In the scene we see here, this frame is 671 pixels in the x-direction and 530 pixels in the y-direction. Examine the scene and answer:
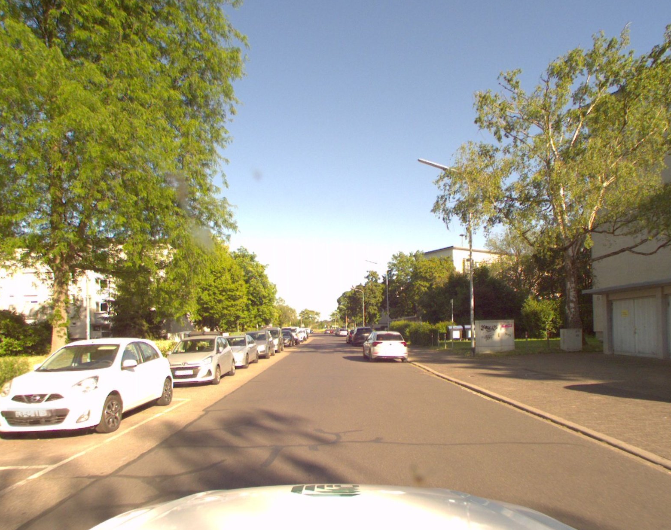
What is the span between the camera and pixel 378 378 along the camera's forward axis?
12.5m

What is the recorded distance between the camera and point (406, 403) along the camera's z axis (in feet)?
27.1

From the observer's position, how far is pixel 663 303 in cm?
1502

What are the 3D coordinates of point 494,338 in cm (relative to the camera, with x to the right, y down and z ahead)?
(748, 348, 1980)

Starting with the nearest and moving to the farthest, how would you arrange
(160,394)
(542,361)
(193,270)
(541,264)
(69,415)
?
1. (69,415)
2. (160,394)
3. (542,361)
4. (193,270)
5. (541,264)

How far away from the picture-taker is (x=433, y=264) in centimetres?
7229

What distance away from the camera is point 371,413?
728 centimetres

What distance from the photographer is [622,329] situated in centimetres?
1716

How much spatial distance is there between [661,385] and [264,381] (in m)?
9.97

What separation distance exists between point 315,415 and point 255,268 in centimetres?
4321

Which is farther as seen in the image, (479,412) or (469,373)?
(469,373)

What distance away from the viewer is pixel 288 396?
927cm

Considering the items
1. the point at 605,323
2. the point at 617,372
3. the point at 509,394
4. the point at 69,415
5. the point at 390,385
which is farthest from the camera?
the point at 605,323

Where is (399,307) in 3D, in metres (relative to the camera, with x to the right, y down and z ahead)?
(11.96, 8.15, 79.66)

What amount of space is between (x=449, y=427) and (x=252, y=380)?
307 inches

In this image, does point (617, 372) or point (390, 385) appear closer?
point (390, 385)

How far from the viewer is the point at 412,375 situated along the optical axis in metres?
13.5

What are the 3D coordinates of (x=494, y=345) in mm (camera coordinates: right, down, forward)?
(7471, 3814, 19734)

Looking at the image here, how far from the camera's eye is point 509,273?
6696cm

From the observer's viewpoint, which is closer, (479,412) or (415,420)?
(415,420)

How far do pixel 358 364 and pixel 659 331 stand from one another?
10.9m

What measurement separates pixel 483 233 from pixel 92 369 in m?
16.4

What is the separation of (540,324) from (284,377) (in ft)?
83.2
